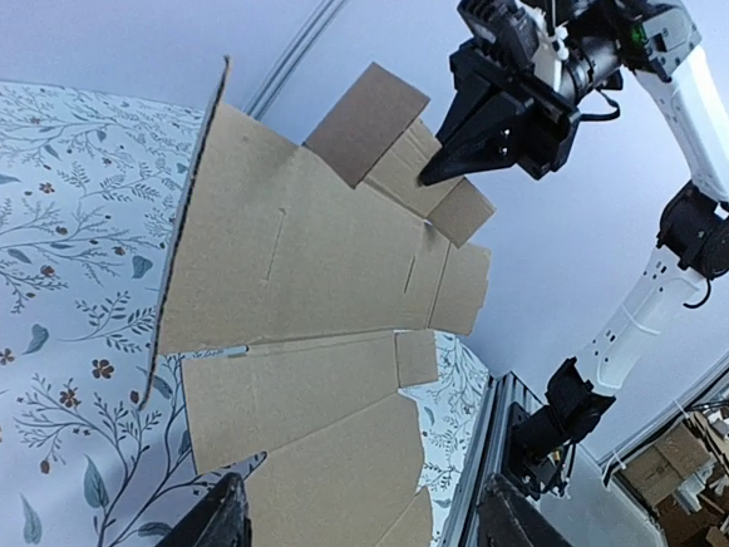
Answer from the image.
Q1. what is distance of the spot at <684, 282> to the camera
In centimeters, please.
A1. 38.6 centimeters.

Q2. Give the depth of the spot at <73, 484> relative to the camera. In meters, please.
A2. 0.176 meters.

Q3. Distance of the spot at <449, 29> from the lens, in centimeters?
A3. 68.8 centimeters.

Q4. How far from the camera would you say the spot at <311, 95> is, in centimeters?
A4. 80.7 centimeters.

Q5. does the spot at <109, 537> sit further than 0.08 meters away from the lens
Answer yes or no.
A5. Yes.

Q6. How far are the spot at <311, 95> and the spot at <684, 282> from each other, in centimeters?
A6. 72.6 centimeters.

